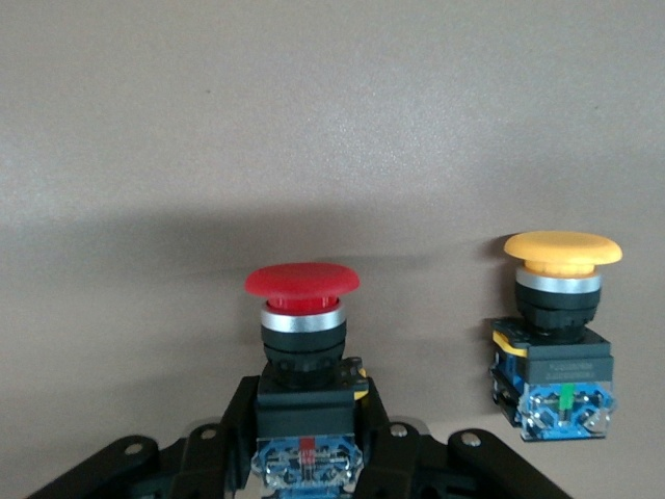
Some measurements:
**Question:** If this photo were rotated 90 degrees clockwise, would the yellow-capped button at pixel 553,254 be above or below the red pushbutton?
1. below 2. above
**Answer:** 1

**Question:** Viewed from the camera, which direction does the yellow-capped button at pixel 553,254 move if it trades places with the red pushbutton: left or right?
1. left 2. right
**Answer:** 1

